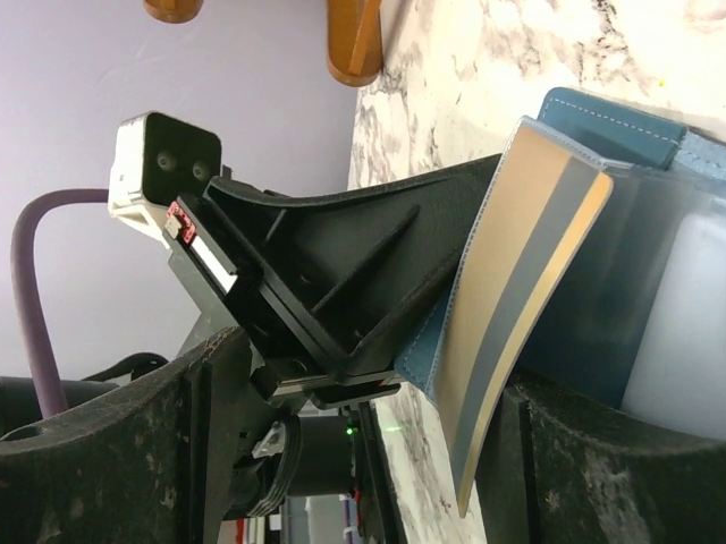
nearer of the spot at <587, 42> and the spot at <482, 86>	The spot at <587, 42>
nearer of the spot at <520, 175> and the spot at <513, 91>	The spot at <520, 175>
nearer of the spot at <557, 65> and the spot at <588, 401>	The spot at <588, 401>
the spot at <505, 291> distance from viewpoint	10.9 cm
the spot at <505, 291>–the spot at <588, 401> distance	3.0 cm
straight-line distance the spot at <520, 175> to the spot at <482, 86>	9.9 cm
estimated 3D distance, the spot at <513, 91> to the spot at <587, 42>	4.1 cm
